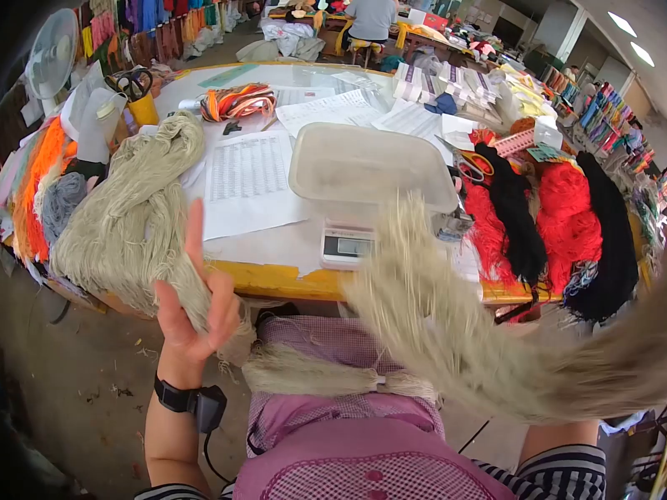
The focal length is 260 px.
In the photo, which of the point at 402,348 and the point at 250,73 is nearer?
the point at 402,348

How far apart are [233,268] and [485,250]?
1.601ft

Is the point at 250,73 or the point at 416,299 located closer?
the point at 416,299

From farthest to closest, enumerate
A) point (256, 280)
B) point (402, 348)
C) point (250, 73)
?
point (250, 73) → point (256, 280) → point (402, 348)

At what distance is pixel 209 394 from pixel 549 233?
71.5cm

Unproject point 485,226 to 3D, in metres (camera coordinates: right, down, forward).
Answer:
(0.340, -0.054, 0.504)

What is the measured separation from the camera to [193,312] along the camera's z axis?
228mm

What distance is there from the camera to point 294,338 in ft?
1.850

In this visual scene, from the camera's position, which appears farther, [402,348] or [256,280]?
[256,280]

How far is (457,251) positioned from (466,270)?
0.142ft

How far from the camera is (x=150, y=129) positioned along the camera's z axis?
541mm

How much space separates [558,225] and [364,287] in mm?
510

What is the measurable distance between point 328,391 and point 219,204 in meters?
0.423

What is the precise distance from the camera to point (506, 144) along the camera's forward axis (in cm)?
61.3

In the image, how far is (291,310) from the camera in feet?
2.253

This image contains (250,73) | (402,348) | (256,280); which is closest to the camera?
(402,348)

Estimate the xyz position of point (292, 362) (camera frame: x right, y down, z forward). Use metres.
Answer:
(-0.088, 0.229, 0.487)

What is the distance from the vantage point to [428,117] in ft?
2.369

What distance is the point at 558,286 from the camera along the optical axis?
1.423ft

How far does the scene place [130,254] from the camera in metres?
0.367

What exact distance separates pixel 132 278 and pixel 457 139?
0.884 metres

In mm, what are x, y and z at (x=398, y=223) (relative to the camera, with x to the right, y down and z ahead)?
(79, -32, 305)

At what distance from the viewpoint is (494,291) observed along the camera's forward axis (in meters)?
0.428
